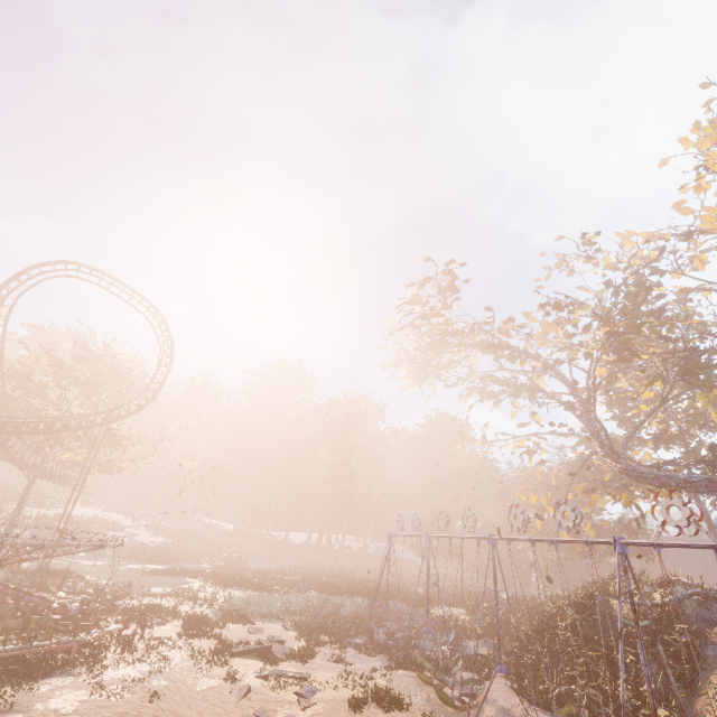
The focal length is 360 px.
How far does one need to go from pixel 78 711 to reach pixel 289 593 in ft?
69.3

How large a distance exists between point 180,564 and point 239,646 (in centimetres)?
2983

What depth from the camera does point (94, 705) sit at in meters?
10.5

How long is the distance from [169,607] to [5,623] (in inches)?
438

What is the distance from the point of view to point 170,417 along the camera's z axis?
7788cm

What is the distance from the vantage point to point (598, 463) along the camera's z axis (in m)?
43.8

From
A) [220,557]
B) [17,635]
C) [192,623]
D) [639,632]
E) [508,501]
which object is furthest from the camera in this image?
[508,501]

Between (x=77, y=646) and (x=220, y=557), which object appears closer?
(x=77, y=646)

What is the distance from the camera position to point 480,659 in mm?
20719

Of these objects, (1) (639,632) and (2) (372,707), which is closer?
(1) (639,632)

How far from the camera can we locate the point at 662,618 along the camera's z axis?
15.9m

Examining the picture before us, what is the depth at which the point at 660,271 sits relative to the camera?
74.0ft

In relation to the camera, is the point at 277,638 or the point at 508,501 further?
the point at 508,501

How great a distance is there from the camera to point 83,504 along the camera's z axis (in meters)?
58.3

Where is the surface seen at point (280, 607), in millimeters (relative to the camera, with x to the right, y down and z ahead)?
(-5793, 18545, 26672)

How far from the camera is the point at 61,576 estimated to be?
24.7m

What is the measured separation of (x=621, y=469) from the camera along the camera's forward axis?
71.7ft

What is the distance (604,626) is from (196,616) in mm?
21504

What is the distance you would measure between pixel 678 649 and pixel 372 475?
6687 cm

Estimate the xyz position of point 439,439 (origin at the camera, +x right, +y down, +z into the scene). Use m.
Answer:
(14.70, 14.70, 64.88)

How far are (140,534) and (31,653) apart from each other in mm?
43951

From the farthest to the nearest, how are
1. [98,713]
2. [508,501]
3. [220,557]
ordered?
1. [508,501]
2. [220,557]
3. [98,713]

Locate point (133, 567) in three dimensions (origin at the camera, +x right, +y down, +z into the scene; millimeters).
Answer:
(-21538, 20034, 34375)
